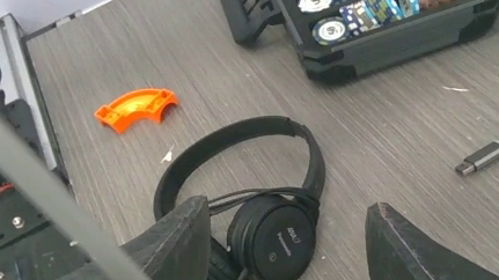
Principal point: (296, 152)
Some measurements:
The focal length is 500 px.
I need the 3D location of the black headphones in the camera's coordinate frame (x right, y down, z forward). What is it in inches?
(-0.8, 2.9, 14.6)

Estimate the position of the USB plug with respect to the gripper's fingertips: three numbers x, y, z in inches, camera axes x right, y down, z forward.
(6.8, -0.7, 10.9)

